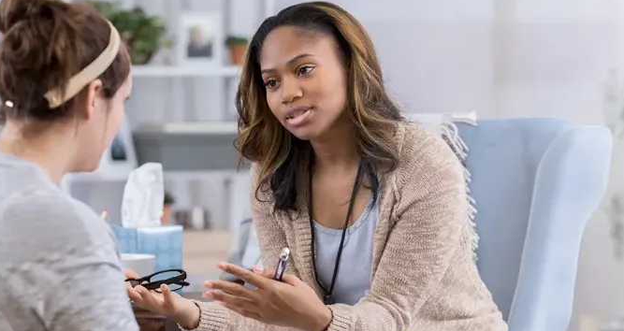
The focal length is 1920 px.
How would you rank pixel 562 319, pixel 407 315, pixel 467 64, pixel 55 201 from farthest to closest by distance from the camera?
pixel 467 64, pixel 562 319, pixel 407 315, pixel 55 201

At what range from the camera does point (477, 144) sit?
3961 mm

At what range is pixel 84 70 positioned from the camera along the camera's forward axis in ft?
6.48

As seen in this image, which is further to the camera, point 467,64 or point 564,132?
point 467,64

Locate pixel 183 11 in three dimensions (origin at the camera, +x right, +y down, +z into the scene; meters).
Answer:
(-0.51, -0.61, 7.57)

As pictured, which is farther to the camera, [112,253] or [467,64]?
[467,64]

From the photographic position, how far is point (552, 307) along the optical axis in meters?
3.52

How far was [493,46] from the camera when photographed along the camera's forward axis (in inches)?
251

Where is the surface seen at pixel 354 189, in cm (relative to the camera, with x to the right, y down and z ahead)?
(7, 4, 318)

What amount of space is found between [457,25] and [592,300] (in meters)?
1.51

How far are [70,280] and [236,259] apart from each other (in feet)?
11.8

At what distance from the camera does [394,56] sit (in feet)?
22.3

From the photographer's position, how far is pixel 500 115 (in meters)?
6.22

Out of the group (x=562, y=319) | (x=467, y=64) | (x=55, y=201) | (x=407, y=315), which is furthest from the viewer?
(x=467, y=64)

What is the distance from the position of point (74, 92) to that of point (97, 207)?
573cm

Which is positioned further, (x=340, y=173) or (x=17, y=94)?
(x=340, y=173)

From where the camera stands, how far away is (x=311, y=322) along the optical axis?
2668 millimetres

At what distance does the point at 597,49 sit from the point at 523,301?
1.90m

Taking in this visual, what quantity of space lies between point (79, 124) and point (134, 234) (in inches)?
60.6

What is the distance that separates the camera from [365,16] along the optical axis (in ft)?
23.0

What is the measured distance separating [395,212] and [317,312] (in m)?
0.43

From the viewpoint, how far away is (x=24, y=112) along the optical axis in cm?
196

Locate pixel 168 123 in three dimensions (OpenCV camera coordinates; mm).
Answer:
(-545, -159, 7302)
